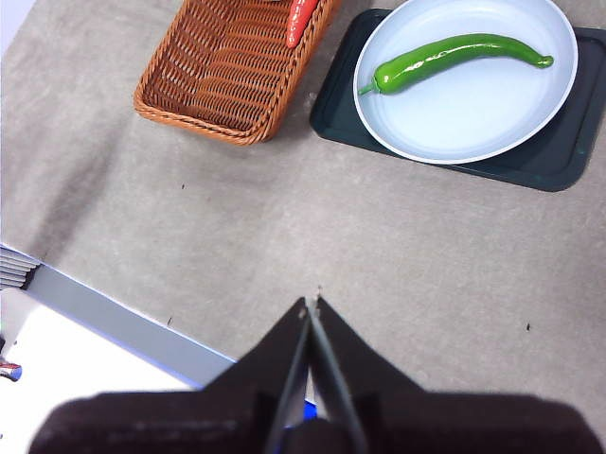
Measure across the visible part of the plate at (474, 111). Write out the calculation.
Real span ~ 19.4 cm
Edges: (353, 81), (573, 81)
Span in pixels = 573 - 353 = 220 px
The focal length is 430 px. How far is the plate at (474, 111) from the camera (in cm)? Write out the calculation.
Distance = focal length * real span / span in pixels = 430 * 19.4 / 220 = 37.9 cm
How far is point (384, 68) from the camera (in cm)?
41.9
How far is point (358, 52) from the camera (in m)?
0.47
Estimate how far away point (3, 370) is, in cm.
50.4
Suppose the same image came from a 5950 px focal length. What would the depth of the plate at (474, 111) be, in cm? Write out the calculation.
Distance = focal length * real span / span in pixels = 5950 * 19.4 / 220 = 524.7 cm
